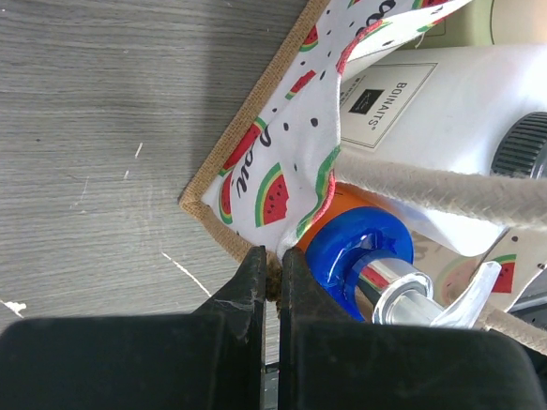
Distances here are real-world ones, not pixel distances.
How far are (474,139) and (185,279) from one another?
0.219 meters

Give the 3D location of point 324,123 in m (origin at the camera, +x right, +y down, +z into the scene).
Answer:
(0.020, -0.032, 0.146)

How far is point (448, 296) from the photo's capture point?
0.206 metres

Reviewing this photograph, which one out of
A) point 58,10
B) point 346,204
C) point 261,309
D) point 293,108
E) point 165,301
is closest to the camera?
point 261,309

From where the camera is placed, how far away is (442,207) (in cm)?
9.2

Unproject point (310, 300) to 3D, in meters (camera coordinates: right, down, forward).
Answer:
(0.009, 0.023, 0.088)

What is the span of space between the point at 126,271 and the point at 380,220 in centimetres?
18.8

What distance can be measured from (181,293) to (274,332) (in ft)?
0.321

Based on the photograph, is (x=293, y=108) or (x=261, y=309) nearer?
(x=261, y=309)

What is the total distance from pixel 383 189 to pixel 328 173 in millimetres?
27

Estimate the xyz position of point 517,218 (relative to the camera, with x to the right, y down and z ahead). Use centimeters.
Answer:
(5.0, 0.3, 7.4)

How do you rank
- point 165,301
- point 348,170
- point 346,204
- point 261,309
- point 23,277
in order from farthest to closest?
point 165,301, point 23,277, point 346,204, point 348,170, point 261,309

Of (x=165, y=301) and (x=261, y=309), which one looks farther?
(x=165, y=301)

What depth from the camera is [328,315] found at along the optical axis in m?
0.079

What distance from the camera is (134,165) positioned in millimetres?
236

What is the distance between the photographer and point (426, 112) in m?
0.138

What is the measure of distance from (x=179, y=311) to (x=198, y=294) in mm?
19

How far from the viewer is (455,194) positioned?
0.088 meters

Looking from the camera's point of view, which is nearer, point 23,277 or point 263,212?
point 263,212

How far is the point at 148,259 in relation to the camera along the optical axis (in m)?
0.260

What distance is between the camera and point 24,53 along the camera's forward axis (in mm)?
196

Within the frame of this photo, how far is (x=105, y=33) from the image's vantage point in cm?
20.8

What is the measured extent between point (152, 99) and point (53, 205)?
8.8 cm
